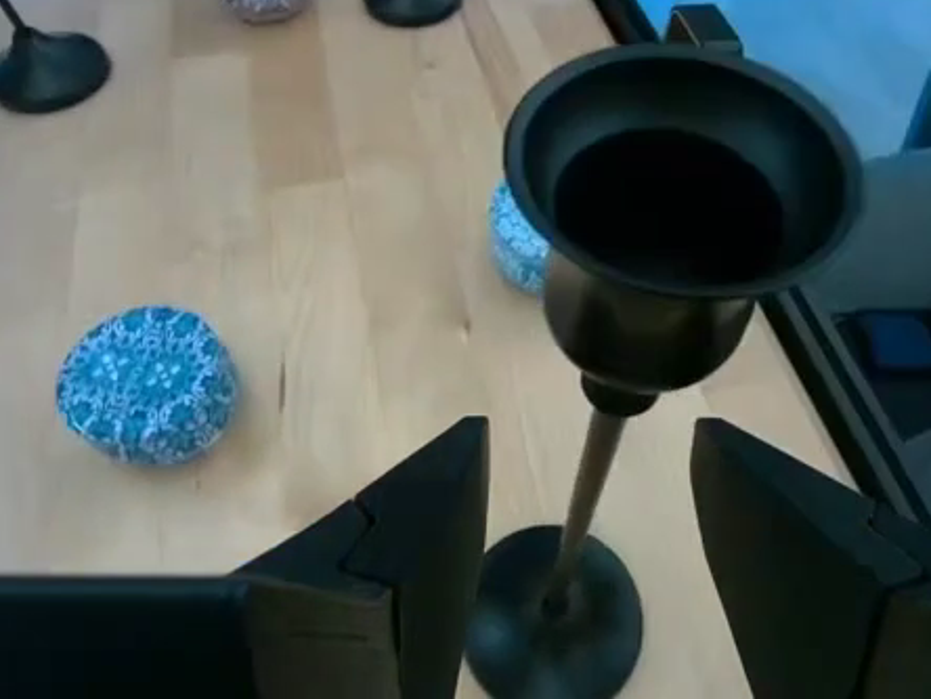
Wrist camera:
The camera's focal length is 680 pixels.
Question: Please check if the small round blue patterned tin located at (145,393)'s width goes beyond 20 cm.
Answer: No

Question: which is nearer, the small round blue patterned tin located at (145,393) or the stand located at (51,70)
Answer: The small round blue patterned tin

